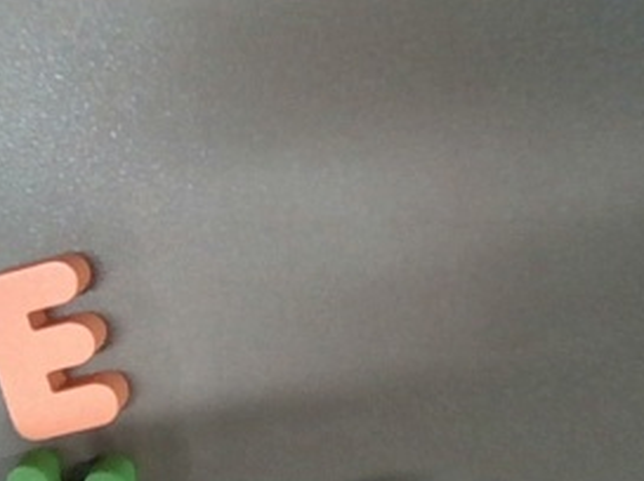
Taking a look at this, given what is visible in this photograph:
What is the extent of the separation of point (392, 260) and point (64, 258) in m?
0.059

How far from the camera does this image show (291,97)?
160 millimetres

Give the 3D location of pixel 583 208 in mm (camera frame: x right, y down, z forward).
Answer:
(46, -6, 163)

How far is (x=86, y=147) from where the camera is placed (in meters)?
0.163

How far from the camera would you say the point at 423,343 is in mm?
168

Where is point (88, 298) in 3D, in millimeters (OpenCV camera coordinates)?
(-43, 11, 168)

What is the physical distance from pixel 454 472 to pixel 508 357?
24 mm

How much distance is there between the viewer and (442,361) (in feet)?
0.552

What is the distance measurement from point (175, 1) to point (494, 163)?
6.3cm

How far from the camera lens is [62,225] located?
0.165 m

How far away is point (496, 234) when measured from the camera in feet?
0.538

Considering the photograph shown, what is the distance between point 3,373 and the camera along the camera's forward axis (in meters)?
0.163

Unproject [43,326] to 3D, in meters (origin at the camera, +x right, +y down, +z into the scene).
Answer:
(-0.050, 0.016, 0.164)

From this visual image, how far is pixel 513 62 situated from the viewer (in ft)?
0.520

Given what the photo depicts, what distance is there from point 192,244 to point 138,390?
30mm

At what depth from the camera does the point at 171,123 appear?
162 millimetres

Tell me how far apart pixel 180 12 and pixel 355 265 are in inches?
2.14

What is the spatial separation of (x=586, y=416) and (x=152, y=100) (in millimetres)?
97
